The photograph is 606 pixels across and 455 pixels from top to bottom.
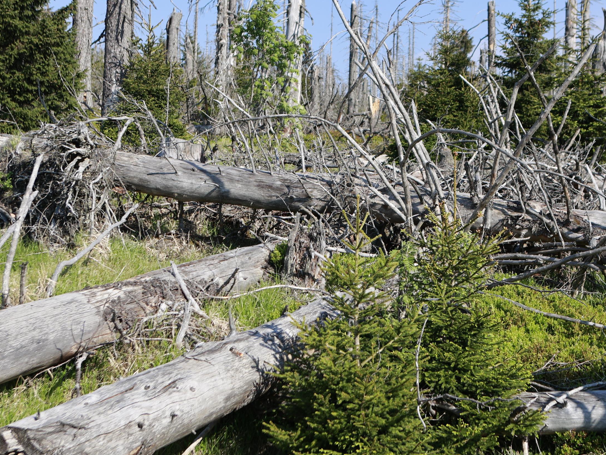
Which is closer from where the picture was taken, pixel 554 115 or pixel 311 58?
pixel 311 58

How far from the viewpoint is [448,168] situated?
28.3 ft

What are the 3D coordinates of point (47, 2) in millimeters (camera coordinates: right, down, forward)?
(-5312, -4730, 12939)

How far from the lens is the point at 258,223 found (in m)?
7.67

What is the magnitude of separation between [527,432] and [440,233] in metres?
1.34

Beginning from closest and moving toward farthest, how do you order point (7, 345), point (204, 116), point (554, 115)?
point (7, 345) < point (554, 115) < point (204, 116)

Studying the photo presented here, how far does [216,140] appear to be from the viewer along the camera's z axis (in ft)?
31.0

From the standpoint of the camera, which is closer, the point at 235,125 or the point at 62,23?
the point at 235,125

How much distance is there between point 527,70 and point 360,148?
1.54 metres

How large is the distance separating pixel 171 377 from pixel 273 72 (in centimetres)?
961

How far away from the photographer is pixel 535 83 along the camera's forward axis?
4.89m

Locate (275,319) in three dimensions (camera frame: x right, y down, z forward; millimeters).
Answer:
(-207, 727, 4691)

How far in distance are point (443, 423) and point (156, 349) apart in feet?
7.31

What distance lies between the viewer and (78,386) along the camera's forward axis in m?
3.92

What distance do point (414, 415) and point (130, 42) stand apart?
12832mm

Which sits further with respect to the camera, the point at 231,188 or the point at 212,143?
the point at 212,143

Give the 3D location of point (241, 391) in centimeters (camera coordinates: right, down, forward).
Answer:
(-37, 102, 372)

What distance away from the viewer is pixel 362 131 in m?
10.5

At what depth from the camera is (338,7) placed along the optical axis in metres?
4.58

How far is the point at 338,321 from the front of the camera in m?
3.44

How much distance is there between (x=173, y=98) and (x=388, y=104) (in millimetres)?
11169

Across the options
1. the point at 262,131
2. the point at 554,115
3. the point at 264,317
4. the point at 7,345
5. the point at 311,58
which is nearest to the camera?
the point at 7,345

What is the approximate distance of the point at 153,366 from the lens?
4.45m
